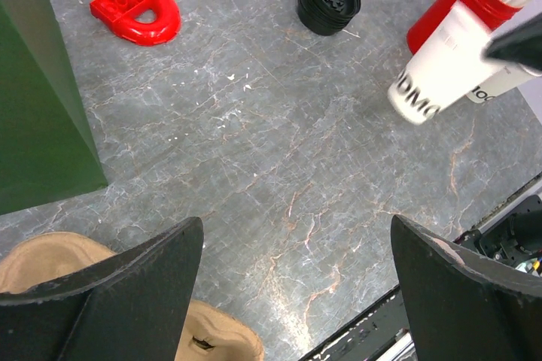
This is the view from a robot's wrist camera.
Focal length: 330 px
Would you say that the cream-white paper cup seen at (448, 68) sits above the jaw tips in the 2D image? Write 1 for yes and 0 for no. 1.
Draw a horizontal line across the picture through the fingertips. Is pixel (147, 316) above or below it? Pixel (147, 316) appears below the fingertips in the picture.
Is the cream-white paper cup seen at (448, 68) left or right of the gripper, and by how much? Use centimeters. Estimate: 16 cm right.
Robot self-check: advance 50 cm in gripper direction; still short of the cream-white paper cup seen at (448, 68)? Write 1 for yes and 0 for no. 0
